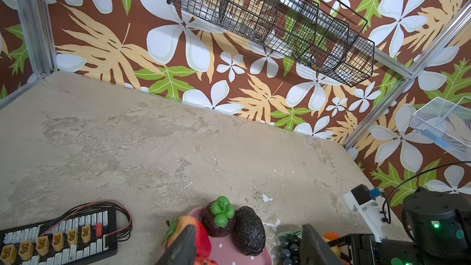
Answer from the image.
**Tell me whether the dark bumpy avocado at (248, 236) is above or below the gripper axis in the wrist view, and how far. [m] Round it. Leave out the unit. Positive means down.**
+0.20

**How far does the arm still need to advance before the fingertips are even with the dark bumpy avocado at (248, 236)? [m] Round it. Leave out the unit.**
0.14

